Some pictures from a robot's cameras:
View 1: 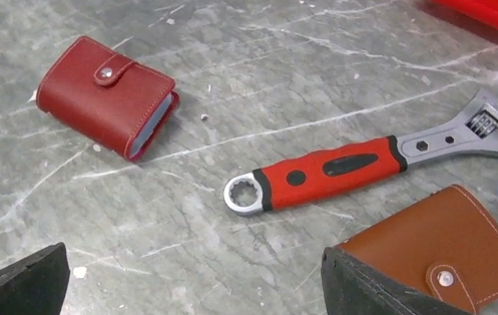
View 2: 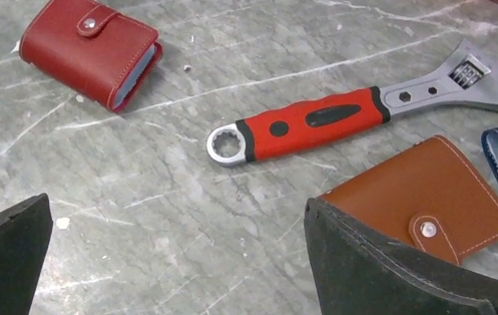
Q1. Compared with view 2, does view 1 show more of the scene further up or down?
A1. up

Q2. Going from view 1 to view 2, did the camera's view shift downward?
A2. yes

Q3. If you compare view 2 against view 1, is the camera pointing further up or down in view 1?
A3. up

